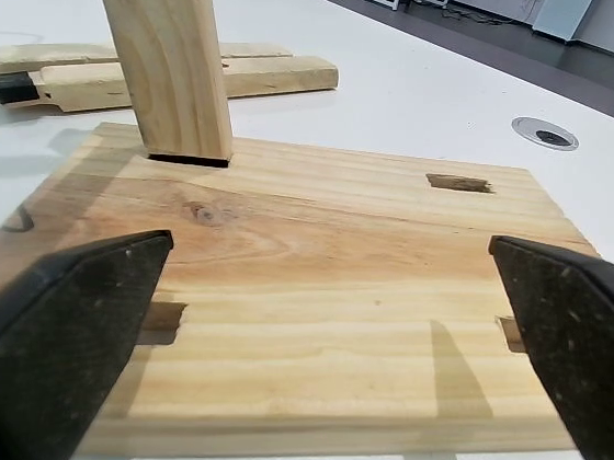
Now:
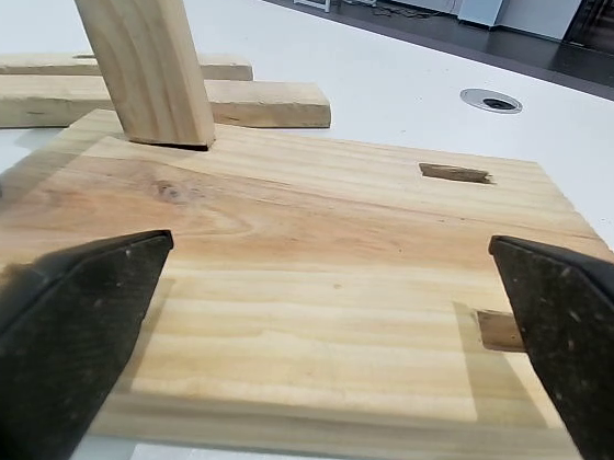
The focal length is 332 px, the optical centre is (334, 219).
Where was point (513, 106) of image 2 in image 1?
[569, 143]
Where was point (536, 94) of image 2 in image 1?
[593, 129]
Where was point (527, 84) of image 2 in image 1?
[586, 117]
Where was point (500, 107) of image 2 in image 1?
[554, 142]
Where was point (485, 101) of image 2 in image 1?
[538, 133]
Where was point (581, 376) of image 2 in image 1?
on the gripper
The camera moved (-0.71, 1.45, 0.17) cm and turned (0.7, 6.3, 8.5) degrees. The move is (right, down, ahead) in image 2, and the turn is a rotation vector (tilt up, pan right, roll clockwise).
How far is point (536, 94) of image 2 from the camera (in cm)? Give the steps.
Same point in image 1: (593, 129)
Lens distortion: small
Corrected for the turn = (593, 129) rotated by (-0.7, -6.3, -8.5) degrees = (524, 108)
Disparity in y = 108 - 94 = 14 px
Pixels from centre = 108 - 219 = -111 px
Depth = (focal length · move down - pixels from centre · move ahead) / disparity = (332 · 1.45 - (-111) · 0.17) / 14 = (481.4 - (-18.87)) / 14 = 500.27 / 14 = 35.7 cm
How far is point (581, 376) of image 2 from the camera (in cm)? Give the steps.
Same point in image 1: it moves with the camera, so can't triangulate
Depth by eye ≈ 6.4 cm
